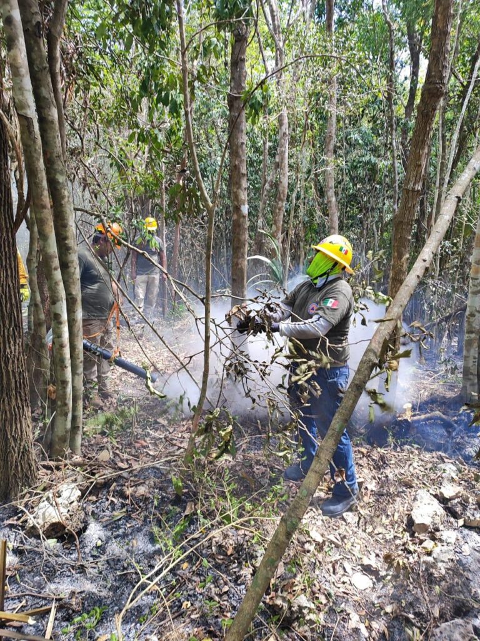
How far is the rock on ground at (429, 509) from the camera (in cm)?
318.4
